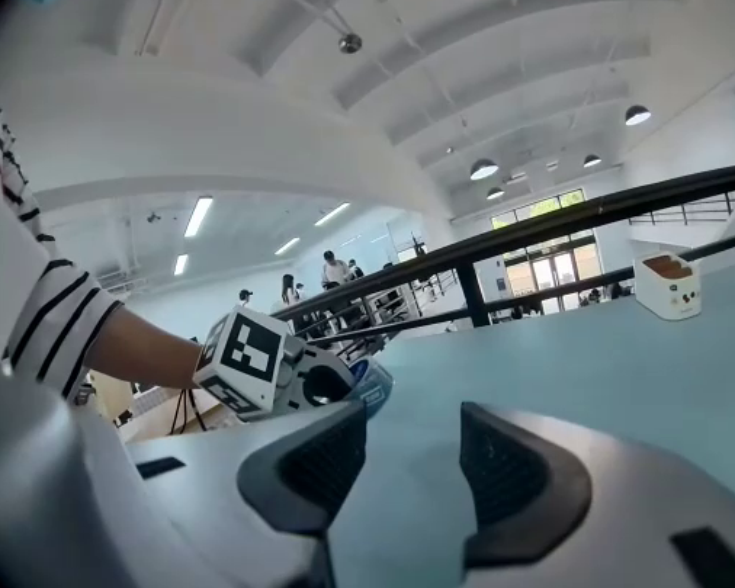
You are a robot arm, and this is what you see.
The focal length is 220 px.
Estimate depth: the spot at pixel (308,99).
The spot at pixel (308,99) sits about 2.406 m away.
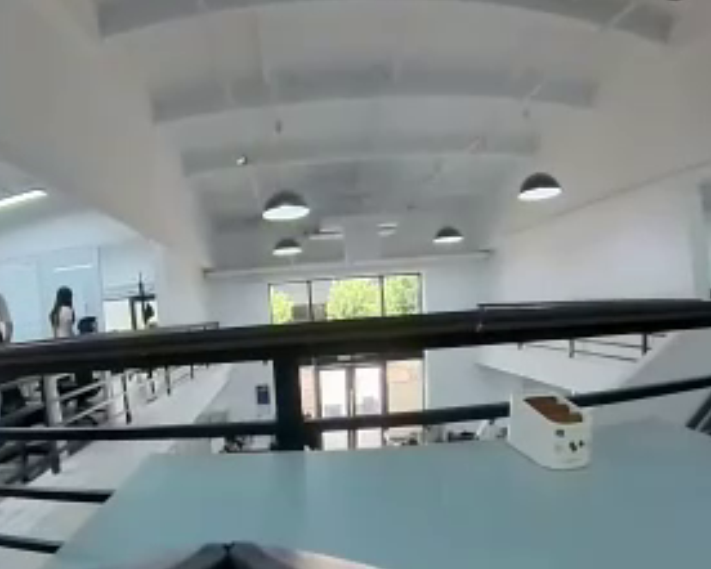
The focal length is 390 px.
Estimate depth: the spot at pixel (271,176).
The spot at pixel (271,176) sits about 6.020 m away.
